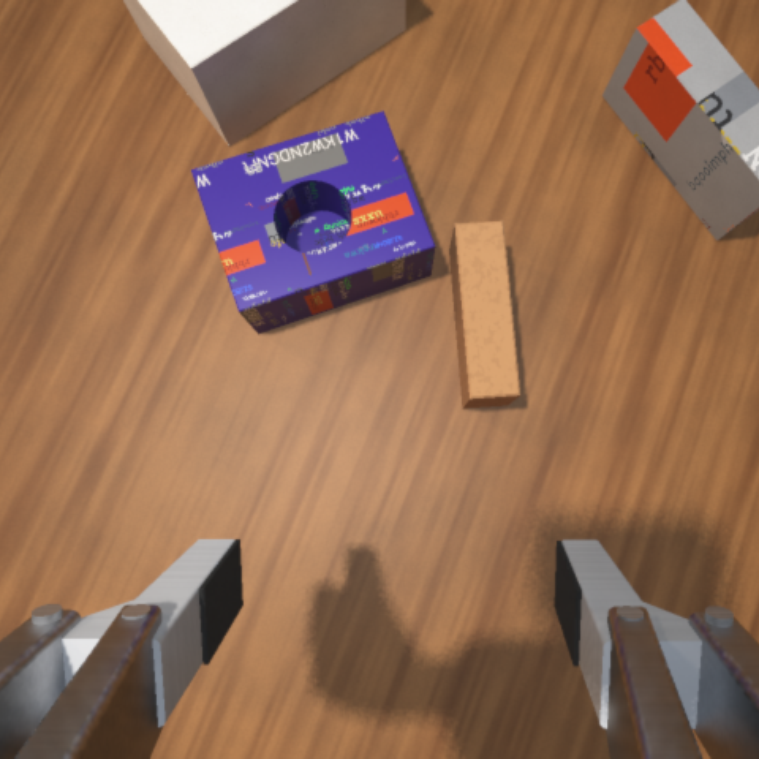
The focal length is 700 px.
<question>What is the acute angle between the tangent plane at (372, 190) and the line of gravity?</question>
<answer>90°</answer>
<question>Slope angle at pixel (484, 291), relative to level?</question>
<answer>0°</answer>
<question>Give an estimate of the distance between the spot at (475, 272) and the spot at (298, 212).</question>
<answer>79 mm</answer>
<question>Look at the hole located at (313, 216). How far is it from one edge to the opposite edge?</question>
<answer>29 mm</answer>
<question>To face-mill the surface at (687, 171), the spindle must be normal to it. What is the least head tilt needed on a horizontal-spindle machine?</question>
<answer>0°</answer>
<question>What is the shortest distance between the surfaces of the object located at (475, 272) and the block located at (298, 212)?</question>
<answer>9 mm</answer>
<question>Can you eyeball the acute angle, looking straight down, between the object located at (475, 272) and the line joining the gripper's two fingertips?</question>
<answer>85°</answer>
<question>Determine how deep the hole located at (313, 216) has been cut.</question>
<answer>29 mm</answer>
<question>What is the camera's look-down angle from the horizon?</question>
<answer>81°</answer>
